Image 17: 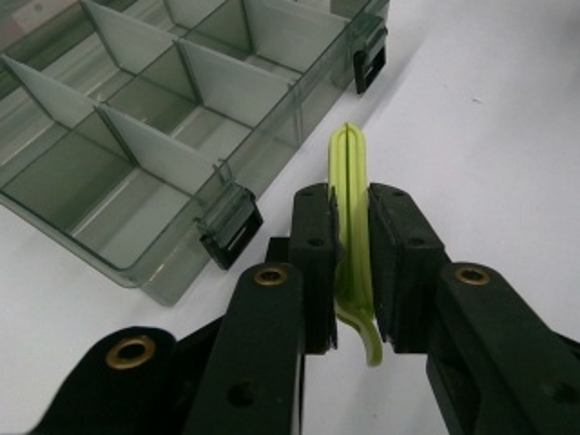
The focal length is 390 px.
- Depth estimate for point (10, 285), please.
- 18 cm
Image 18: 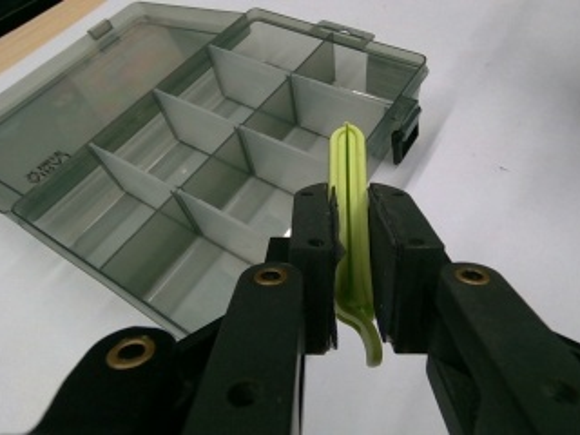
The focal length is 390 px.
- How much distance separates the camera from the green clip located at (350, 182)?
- 10 cm
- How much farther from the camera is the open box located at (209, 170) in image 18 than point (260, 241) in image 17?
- 3 cm
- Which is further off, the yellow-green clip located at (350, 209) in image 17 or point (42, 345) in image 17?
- point (42, 345) in image 17
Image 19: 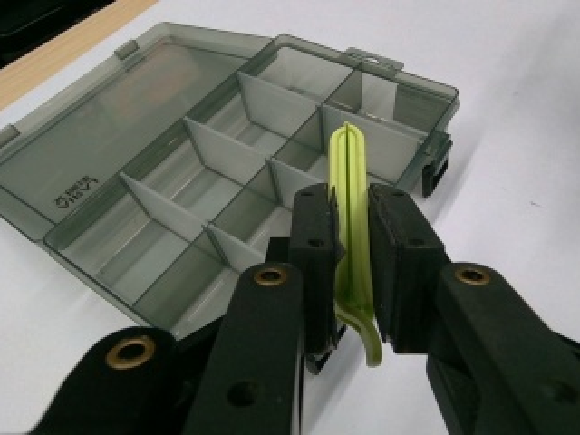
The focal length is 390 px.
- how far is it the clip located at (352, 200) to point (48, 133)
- 28 cm
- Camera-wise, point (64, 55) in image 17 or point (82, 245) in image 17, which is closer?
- point (82, 245) in image 17
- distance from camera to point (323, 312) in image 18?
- 8 cm
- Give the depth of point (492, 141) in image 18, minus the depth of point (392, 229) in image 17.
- 15 cm
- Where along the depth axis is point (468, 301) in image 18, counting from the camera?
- 6 cm
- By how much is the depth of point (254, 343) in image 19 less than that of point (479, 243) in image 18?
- 14 cm
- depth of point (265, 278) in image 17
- 7 cm
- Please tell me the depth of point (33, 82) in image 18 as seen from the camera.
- 32 cm
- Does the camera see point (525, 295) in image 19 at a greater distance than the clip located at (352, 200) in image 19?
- yes
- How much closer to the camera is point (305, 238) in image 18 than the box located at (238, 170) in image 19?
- 16 cm
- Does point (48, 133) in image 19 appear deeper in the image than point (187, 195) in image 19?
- yes
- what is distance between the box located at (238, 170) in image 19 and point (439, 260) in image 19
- 18 cm
